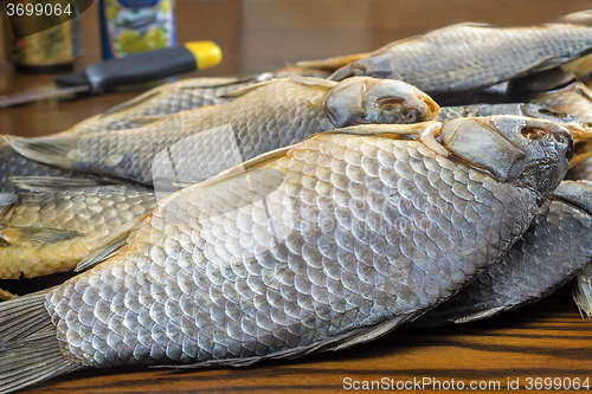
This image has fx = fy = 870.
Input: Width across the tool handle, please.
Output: 2.0 centimetres
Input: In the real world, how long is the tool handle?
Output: 11.5 centimetres
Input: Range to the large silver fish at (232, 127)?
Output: 39.3 centimetres
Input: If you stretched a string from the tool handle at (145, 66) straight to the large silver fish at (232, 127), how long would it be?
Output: 22.8 centimetres
